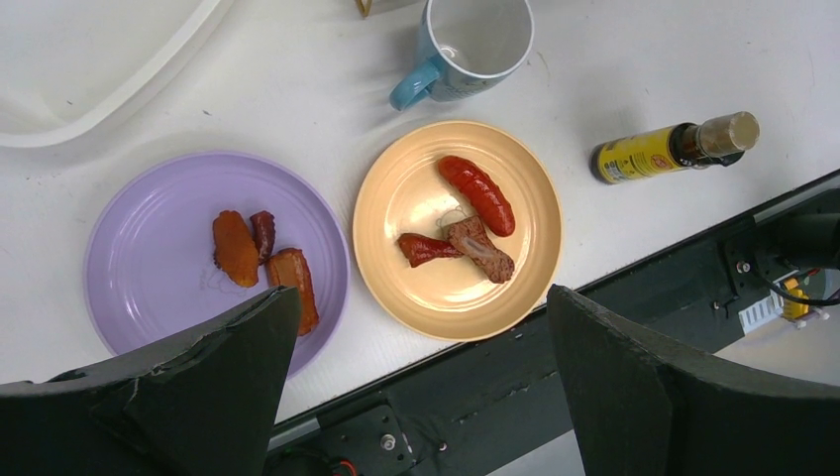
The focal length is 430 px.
Give an estimate of the distance between the yellow plate at pixel column 442, row 297 and the purple plate at pixel column 158, row 290.
[1] 0.144 meters
[2] 0.661 meters
[3] 0.398 meters
[4] 0.239 meters
4

is the yellow plate at pixel column 442, row 297 over 0.4 meters wide
[1] Yes
[2] No
2

Let me check the distance from the red sausage at pixel column 459, row 171 to the black-capped bottle at pixel column 686, row 146.
[1] 0.092 meters
[2] 0.184 meters
2

